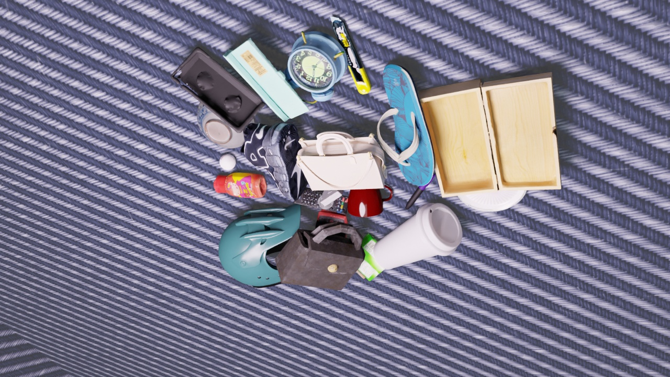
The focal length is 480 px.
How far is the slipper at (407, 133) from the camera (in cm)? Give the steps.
Edges: (389, 64), (417, 186)
Physical span parallel to the image plane ≈ 26.2 cm
Span in the image = √((417 − 389)² + (186 − 64)²) = 125 px
Distance from the camera = focal length × physical span ÷ span in the image = 480 × 26.2 ÷ 125 = 100.6 cm
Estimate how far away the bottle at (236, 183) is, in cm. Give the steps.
Edges: (213, 183), (266, 186)
Physical span parallel to the image plane ≈ 13.9 cm
Span in the image = √((266 − 213)² + (186 − 183)²) = 53 px
Distance from the camera = focal length × physical span ÷ span in the image = 480 × 13.9 ÷ 53 = 125.9 cm
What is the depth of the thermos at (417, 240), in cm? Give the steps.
Edges: (373, 249), (462, 228)
Physical span parallel to the image plane ≈ 22.8 cm
Span in the image = √((462 − 373)² + (249 − 228)²) = 91 px
Distance from the camera = focal length × physical span ÷ span in the image = 480 × 22.8 ÷ 91 = 120.3 cm
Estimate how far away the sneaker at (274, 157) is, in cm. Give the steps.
Edges: (291, 123), (291, 201)
Physical span parallel to the image plane ≈ 18.5 cm
Span in the image = 201 − 123 = 78 px
Distance from the camera = focal length × physical span ÷ span in the image = 480 × 18.5 ÷ 78 = 113.8 cm
